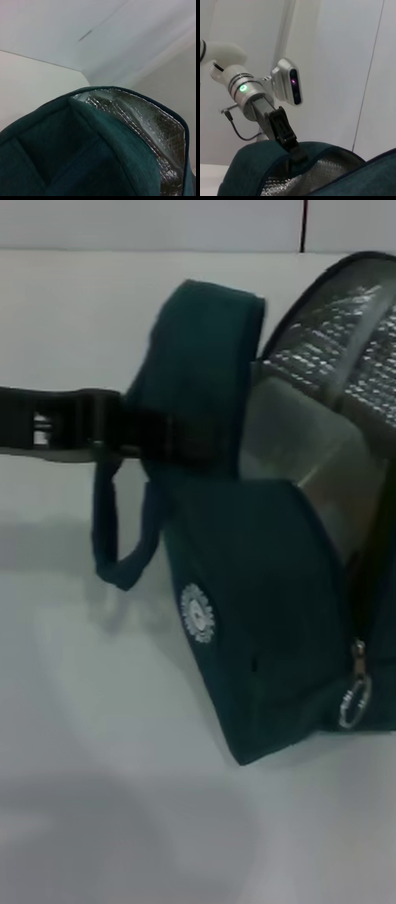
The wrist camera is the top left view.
Checking: how far is the spot at (98, 82) from my camera right now, in centimeters? Leave out the unit.
Answer:
116.2
In this image, is the spot at (142, 42) over 50 cm away from the camera? Answer yes or no.
Answer:
Yes
Which object lies further away from the lens, the spot at (17, 104) or the spot at (18, 63)?
Answer:
spot at (18, 63)
Is the distance from the camera to the spot at (34, 82) greater than the distance to the spot at (102, 53)? Answer yes or no.
Answer:
No
